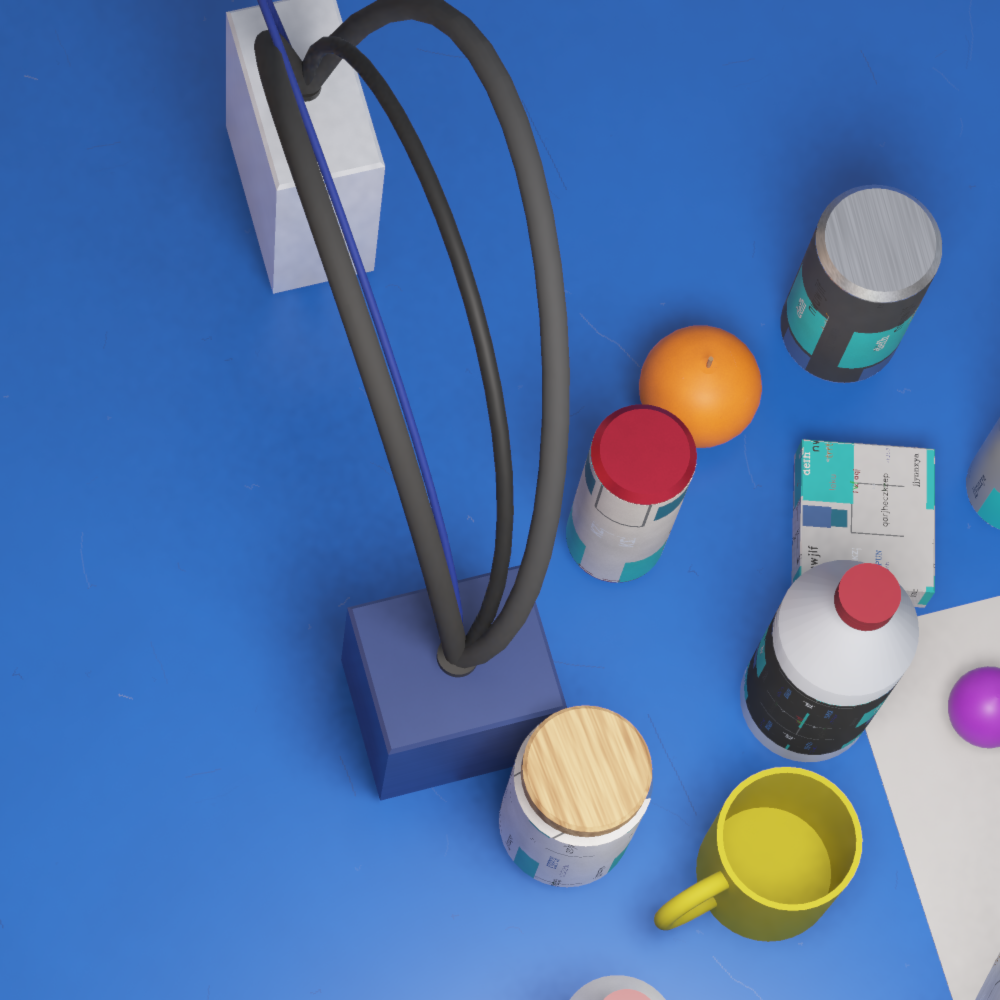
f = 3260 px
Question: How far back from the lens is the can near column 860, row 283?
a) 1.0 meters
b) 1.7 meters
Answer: b

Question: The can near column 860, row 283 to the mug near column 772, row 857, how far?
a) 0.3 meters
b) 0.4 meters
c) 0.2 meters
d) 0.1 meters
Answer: a

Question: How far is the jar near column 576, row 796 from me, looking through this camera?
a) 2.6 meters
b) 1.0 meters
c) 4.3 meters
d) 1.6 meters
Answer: d

